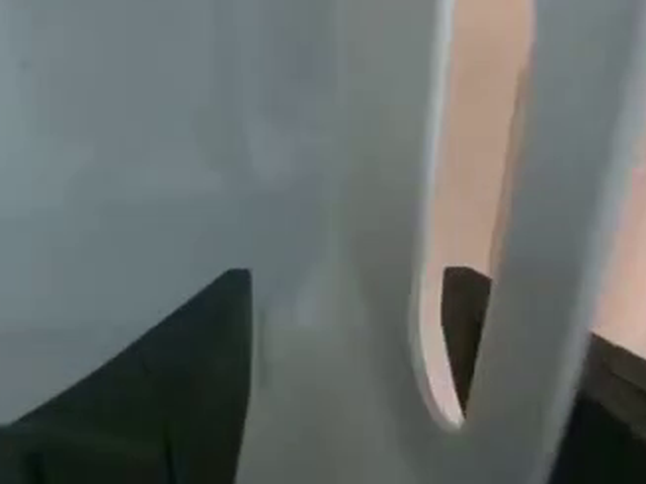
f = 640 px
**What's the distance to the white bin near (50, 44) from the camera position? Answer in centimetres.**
11.7cm

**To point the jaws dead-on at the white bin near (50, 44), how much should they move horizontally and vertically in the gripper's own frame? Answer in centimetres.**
left: 5.4cm, up: 3.8cm

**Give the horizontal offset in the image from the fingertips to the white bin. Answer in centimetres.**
left: 5.4cm

